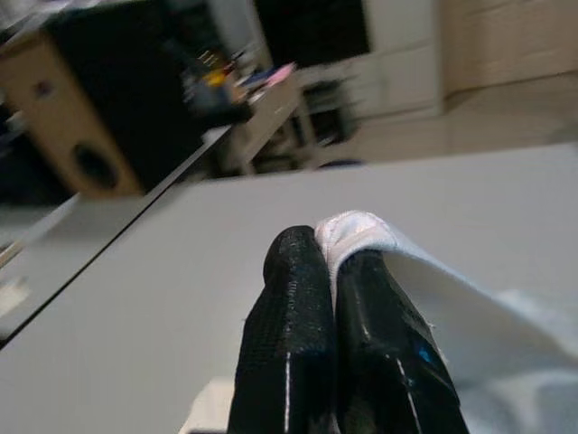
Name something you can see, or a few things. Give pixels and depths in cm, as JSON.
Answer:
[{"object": "white hem", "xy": [348, 231], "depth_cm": 8.8}]

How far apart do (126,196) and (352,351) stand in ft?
2.817

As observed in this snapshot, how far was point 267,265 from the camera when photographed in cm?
8.1

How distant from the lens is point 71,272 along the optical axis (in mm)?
628

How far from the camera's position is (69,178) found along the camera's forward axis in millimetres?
865

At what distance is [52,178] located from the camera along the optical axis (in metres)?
0.903

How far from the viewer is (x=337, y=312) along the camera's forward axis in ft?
0.219

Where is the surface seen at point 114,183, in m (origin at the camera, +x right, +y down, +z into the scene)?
(-0.399, -0.079, 0.813)

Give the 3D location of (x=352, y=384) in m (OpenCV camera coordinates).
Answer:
(0.010, 0.027, 0.060)

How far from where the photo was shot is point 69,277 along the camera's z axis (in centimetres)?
61.8

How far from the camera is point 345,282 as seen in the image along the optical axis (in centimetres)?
7.0

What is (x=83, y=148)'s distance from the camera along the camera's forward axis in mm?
790

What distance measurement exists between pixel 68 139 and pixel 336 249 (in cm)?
89.0

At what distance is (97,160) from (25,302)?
0.334m

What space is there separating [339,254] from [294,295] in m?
0.018

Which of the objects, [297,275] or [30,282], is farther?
[30,282]

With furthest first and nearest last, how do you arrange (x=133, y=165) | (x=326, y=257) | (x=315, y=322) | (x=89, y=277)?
1. (x=133, y=165)
2. (x=89, y=277)
3. (x=326, y=257)
4. (x=315, y=322)

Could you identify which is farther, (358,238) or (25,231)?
(25,231)
